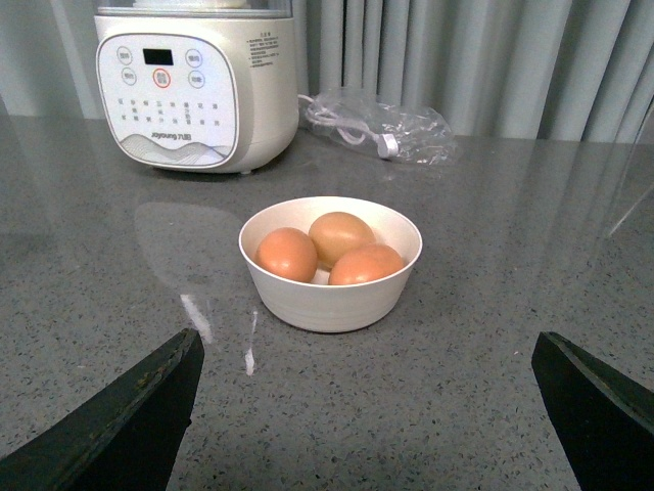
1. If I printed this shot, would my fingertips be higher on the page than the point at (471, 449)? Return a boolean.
true
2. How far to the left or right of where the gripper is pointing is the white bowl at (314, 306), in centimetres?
1.6cm left
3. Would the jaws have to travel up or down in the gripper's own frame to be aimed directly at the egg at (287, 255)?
down
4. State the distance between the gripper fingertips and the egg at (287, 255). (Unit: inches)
6.7in
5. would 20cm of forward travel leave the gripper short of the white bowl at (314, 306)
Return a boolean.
false
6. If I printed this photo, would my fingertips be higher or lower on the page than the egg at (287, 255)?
lower
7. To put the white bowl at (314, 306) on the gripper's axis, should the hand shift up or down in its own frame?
down
